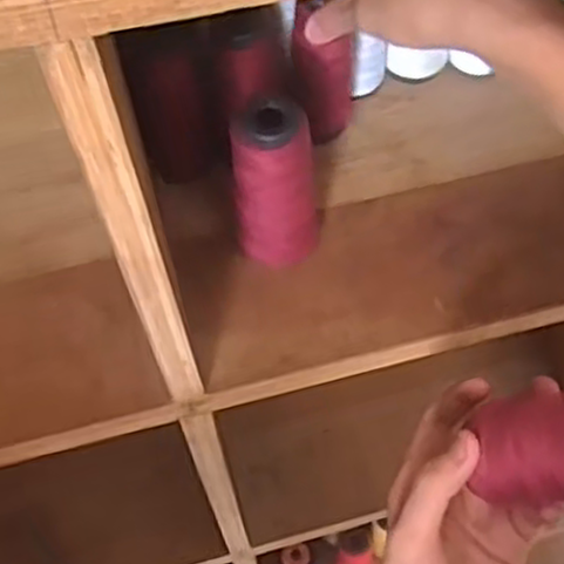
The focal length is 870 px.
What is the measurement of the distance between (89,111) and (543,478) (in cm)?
22.4

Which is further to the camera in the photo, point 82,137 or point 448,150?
point 448,150

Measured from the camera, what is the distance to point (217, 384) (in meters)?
0.490

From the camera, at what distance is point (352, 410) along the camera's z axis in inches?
31.99

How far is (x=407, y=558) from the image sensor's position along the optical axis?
380 mm

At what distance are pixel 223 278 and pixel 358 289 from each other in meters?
0.080

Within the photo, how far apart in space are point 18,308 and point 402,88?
0.287 metres

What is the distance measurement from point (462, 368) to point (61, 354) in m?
0.446

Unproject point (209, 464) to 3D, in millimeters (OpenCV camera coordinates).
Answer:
(-46, 117, 563)

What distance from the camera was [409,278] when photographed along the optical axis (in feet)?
1.696

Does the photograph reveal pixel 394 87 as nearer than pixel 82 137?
No

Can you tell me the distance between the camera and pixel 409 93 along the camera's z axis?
0.586m

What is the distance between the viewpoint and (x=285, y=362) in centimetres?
49.6

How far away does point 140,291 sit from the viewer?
380mm

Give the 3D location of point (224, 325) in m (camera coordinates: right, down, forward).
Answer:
(-0.033, 0.025, 0.507)

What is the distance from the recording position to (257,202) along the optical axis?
18.31 inches

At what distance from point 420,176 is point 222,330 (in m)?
0.161

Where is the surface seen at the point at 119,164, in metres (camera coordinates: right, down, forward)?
(-0.057, -0.041, 0.309)

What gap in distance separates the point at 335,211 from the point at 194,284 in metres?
0.098

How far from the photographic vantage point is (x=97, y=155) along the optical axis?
11.86 inches
